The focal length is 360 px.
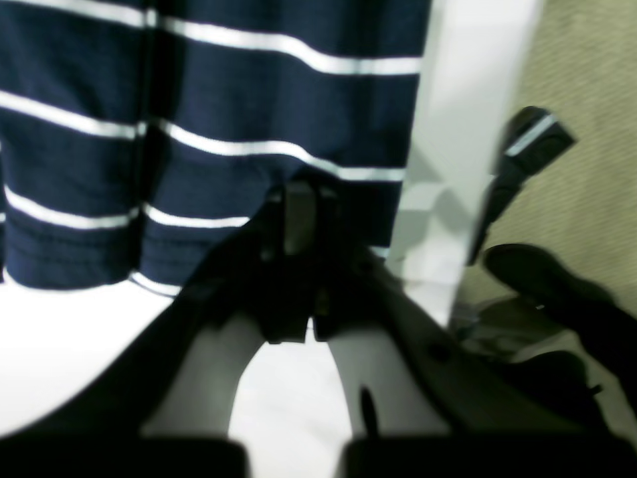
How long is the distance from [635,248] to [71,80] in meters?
1.118

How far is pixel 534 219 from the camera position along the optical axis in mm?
870

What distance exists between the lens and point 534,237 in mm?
891

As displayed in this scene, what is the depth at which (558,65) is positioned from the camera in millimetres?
725

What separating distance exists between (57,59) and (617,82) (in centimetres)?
93.1

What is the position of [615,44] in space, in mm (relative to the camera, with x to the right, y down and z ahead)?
(546, -359, 703)

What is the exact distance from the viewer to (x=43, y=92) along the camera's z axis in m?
0.119

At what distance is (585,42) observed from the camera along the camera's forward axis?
70.5 cm

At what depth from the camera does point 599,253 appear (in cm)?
89.4

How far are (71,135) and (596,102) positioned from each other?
91.7cm

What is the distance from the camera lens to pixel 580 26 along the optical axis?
69.3 cm

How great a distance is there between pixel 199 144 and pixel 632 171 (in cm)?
97.9

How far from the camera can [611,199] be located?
83.4 centimetres

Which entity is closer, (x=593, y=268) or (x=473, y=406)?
(x=473, y=406)

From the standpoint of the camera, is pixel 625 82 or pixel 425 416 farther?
pixel 625 82

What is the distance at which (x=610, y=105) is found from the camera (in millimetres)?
749

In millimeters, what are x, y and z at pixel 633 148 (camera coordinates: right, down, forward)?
(644, -184, 783)

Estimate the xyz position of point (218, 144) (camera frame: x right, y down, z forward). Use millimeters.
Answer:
(-36, -33, 127)

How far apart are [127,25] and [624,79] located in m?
0.916

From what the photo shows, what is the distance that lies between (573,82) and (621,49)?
89 mm
